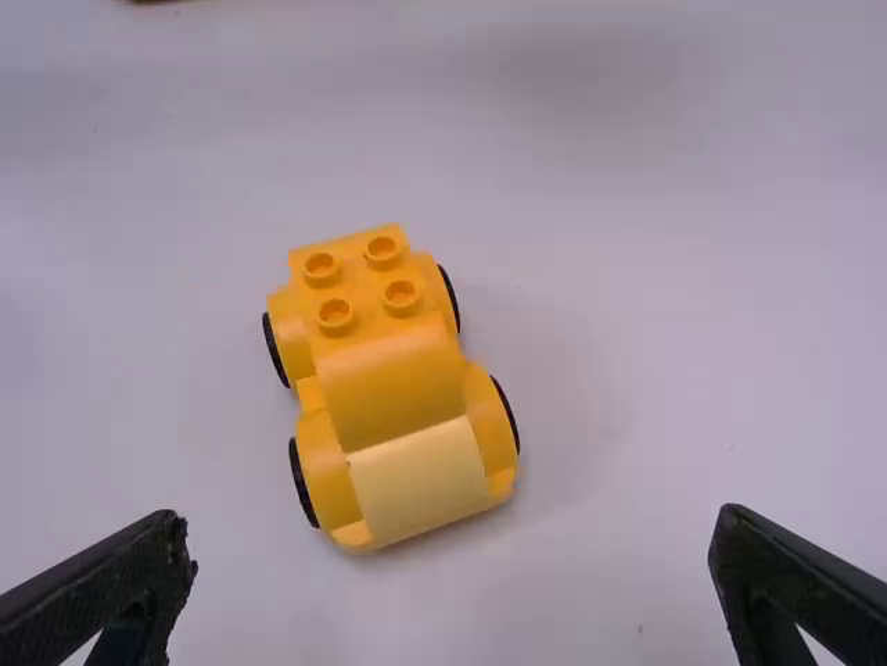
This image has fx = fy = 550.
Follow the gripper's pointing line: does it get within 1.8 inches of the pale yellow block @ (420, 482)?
Yes
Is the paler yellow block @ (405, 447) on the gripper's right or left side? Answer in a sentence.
I'd say left.
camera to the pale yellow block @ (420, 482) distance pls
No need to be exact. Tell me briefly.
5 inches or so.
